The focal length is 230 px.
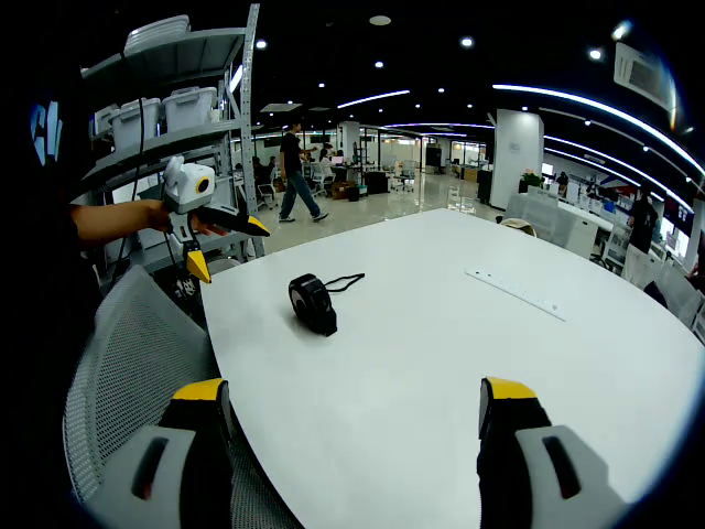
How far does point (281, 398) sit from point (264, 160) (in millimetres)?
6447

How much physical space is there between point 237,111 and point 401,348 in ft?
4.10

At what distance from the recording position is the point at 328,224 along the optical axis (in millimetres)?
3394

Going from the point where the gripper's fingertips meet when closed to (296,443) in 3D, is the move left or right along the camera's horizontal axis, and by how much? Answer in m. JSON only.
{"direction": "left", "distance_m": 0.074}

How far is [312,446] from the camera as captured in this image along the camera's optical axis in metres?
0.21

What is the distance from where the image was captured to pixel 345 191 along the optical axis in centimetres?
470.7

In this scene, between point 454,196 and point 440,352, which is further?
point 454,196

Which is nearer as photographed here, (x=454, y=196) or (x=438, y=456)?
(x=438, y=456)

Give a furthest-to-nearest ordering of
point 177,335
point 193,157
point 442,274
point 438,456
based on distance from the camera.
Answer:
1. point 193,157
2. point 442,274
3. point 177,335
4. point 438,456

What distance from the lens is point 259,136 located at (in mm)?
5149

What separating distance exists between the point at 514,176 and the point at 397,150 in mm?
3087

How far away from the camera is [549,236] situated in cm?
91.7

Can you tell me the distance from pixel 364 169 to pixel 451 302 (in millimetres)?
5366

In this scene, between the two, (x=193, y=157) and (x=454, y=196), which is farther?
(x=454, y=196)

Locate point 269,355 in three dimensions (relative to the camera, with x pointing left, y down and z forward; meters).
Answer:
(0.138, 0.131, 0.335)

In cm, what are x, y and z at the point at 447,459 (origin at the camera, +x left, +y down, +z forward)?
(-10.3, 21.1, 18.6)

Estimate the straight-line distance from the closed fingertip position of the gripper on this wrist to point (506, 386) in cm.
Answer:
7.9

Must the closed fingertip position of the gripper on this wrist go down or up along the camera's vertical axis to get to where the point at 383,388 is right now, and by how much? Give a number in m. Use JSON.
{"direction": "down", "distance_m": 0.094}

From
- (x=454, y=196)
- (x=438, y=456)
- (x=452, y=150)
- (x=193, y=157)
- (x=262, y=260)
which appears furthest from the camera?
(x=452, y=150)

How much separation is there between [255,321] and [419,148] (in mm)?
6395

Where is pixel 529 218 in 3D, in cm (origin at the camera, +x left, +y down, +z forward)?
(-97.0, -30.2, 102.4)

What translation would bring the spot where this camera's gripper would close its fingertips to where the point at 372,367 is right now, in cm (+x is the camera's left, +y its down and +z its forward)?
(-2.0, 7.6, 19.3)

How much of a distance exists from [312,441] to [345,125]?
666.8 centimetres

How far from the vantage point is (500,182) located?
14.204ft

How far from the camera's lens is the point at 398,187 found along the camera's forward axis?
212.50 inches

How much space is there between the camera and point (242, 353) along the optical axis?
1.100 ft

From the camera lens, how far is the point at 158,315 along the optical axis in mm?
250
